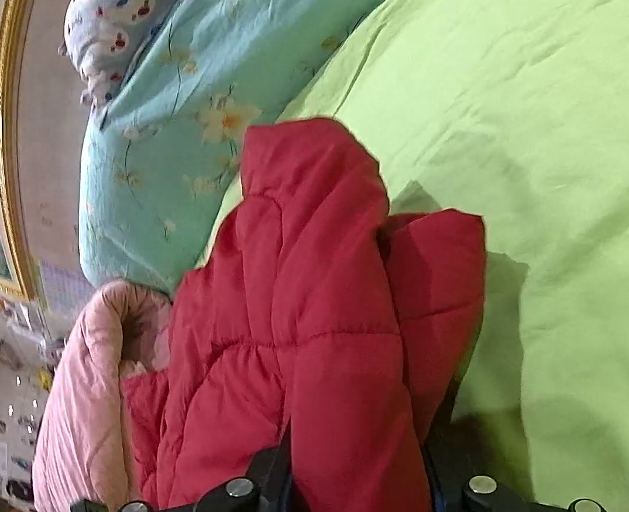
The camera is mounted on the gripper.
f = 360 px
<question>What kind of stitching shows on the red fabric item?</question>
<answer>Quilted seam lines</answer>
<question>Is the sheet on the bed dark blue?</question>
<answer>No, the sheet is light green.</answer>
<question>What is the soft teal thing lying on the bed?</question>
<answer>It looks like a pillow in a teal pillowcase.</answer>
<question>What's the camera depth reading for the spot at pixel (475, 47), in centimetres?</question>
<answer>23.6</answer>
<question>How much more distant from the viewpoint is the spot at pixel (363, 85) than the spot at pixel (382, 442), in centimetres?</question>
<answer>33.4</answer>
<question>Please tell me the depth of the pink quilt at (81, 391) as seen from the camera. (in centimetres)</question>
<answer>72.6</answer>
